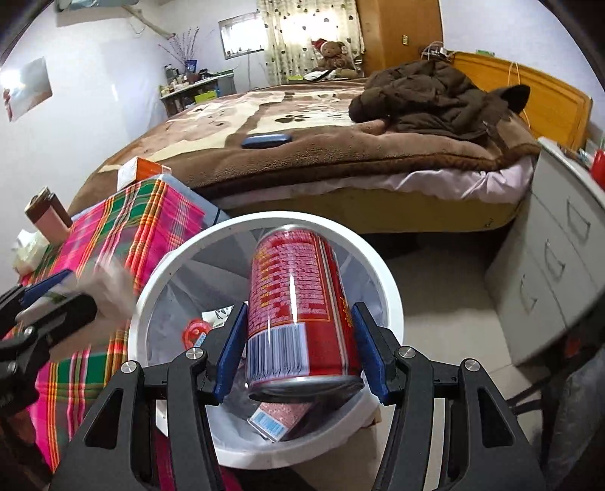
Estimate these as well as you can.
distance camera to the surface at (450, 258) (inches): 30
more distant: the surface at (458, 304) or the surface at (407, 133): surface at (458, 304)
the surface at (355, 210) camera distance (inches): 21
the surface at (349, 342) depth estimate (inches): 4
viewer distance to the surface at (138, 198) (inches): 14
